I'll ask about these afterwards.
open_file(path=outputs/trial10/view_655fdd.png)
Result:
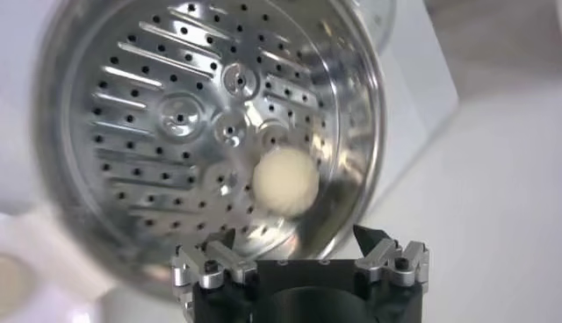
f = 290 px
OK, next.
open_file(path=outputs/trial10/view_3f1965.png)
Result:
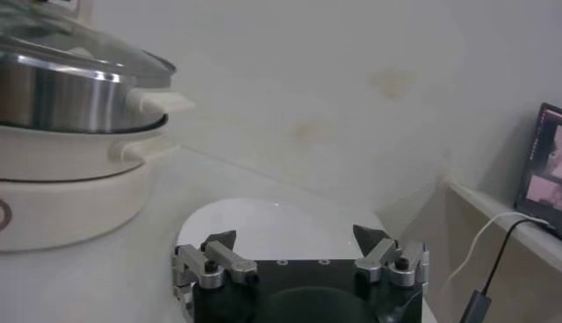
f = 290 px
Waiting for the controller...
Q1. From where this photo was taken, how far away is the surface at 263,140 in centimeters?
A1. 71.6 cm

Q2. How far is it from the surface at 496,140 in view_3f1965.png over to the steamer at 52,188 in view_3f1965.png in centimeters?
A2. 86.7 cm

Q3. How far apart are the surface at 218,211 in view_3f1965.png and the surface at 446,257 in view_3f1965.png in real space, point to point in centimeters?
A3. 67.5 cm

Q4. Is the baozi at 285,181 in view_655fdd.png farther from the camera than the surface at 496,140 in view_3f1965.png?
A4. Nope

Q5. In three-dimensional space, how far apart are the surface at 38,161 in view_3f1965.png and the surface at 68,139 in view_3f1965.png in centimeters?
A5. 3.2 cm

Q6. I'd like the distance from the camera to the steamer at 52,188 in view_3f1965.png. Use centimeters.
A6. 29.0 cm

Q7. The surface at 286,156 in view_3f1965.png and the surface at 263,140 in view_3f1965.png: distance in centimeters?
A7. 6.9 cm

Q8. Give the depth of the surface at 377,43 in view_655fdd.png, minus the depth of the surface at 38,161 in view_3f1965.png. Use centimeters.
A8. 31.1 cm

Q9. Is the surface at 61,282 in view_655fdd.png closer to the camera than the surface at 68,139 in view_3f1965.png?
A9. Yep

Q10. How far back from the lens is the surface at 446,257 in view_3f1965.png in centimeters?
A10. 80.7 cm

